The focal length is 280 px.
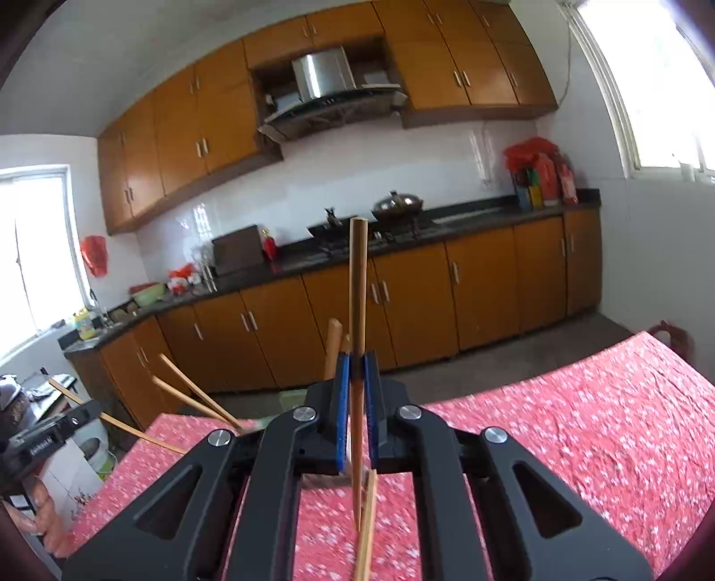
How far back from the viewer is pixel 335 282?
56.76 inches

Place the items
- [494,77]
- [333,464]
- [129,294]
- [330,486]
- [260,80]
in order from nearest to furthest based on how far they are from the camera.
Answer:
[333,464], [330,486], [494,77], [260,80], [129,294]

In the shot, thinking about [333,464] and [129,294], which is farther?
[129,294]

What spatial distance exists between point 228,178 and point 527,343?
2.35 m

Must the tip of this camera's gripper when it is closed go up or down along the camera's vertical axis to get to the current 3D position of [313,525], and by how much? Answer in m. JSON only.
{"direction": "down", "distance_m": 0.272}

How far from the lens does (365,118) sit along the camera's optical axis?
167.0 centimetres

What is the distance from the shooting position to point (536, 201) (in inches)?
61.42

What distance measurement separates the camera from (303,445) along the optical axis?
0.07 meters

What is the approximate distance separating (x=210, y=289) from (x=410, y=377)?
4.385ft

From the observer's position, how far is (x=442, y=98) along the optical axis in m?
1.31

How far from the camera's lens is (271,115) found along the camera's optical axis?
162.5 cm

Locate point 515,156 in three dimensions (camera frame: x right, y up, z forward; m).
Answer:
(1.137, 0.962, 1.571)

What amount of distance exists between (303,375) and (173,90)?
2275 mm

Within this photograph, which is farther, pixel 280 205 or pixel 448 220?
pixel 280 205

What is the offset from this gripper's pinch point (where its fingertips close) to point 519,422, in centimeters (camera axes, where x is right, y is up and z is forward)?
(25.5, -17.2, 21.6)

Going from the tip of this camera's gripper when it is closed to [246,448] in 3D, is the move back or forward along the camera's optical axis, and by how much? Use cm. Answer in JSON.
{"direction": "back", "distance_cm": 6.2}

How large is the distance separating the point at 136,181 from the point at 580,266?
3205 millimetres

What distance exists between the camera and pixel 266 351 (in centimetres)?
158.1

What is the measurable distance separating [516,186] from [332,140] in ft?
4.50

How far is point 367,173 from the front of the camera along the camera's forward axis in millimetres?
1813

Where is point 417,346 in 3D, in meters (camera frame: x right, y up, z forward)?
(0.349, -0.324, 1.543)

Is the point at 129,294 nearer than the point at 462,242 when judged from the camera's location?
No

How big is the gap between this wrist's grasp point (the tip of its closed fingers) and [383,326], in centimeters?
139.5

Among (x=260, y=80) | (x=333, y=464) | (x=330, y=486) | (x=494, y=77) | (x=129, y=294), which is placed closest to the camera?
(x=333, y=464)

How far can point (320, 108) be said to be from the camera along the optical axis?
131.1 cm

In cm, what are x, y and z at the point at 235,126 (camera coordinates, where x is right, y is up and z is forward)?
(-76.1, 102.8, 139.0)

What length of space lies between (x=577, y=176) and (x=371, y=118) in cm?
154.8
